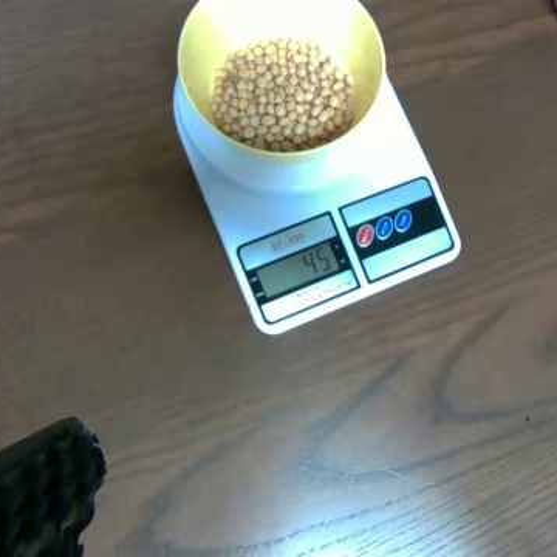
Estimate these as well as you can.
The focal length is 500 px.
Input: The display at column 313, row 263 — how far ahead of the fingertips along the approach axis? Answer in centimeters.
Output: Around 23.2 cm forward.
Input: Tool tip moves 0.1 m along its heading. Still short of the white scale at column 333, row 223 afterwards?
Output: Yep
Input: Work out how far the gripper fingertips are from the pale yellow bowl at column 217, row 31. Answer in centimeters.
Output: Close to 29.0 cm.
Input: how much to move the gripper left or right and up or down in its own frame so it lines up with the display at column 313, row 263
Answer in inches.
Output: The alignment correction needed for the display at column 313, row 263 in the gripper frame is 0.7 in to the left and 2.6 in down.
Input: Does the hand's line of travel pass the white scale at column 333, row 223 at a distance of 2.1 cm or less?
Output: Nope
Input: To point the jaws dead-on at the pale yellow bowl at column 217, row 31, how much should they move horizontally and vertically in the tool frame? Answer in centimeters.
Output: Go 7.5 cm to the left and 7.4 cm up.
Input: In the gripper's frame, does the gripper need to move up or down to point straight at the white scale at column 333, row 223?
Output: In the gripper frame, the vertical direction toward the white scale at column 333, row 223 is down.
